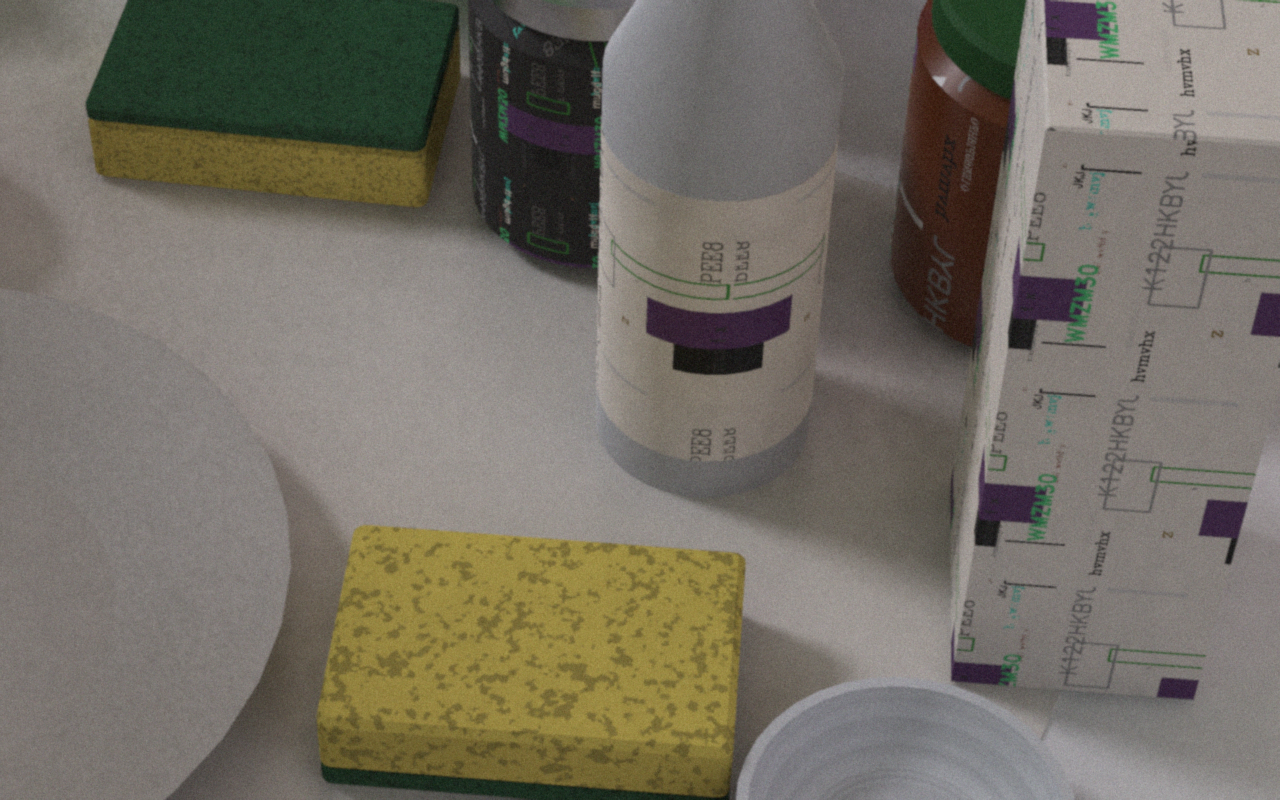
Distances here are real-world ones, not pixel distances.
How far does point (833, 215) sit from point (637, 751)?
0.23m

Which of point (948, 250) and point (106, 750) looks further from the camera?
point (948, 250)

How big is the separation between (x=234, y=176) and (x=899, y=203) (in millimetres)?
205

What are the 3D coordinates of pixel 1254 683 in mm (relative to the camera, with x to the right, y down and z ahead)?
(163, 75, 725)

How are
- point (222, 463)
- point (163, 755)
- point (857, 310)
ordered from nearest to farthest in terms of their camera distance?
point (163, 755) < point (222, 463) < point (857, 310)

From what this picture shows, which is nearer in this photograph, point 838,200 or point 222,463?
point 222,463

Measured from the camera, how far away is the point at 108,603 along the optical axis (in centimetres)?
72.8

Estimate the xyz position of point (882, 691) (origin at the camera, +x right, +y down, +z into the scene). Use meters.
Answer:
(0.061, 0.074, 0.693)

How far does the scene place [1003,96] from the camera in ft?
2.42

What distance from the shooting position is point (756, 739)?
70.7 centimetres

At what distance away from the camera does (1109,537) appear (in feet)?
2.22

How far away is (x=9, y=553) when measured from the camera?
0.74 m

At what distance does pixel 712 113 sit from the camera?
670mm

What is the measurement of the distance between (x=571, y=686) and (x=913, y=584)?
112 millimetres

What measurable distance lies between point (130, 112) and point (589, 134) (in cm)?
14.8

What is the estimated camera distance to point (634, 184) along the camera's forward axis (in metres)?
0.69

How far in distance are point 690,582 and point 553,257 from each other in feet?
0.48

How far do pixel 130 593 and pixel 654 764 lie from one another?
153mm

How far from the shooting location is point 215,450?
748mm

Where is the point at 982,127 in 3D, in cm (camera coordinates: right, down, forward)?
(9.3, -7.4, 74.6)

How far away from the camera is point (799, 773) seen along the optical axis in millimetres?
687

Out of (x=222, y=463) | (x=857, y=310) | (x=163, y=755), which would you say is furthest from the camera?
(x=857, y=310)
